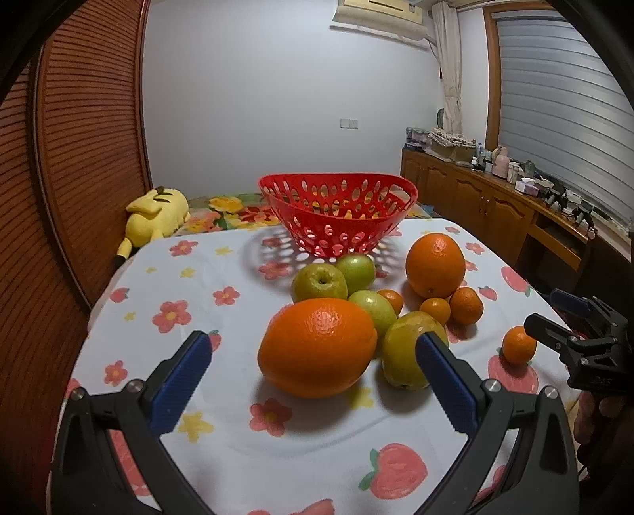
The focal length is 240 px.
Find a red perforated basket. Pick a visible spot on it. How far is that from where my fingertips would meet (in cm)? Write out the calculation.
Where the fingertips would meet: at (313, 326), depth: about 13.1 cm
Red perforated basket: at (337, 220), depth: about 27.5 cm
Forward = object depth - fingertip depth = 27.5 - 13.1 = 14.4 cm
Right of the fingertips: about 2.7 cm
Down from the fingertips: about -8.4 cm
Distance = sqrt(forward^2 + right^2 + down^2) = sqrt(14.4^2 + 2.7^2 + (-8.4)^2) = 16.9 cm
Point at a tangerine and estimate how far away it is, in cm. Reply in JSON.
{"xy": [317, 346], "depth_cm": 15.2}
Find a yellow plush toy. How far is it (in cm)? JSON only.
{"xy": [161, 210], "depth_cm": 87.9}
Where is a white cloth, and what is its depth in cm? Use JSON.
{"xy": [450, 82], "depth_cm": 149.2}
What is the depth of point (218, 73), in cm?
146.3
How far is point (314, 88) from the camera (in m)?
1.727
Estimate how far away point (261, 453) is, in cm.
14.1
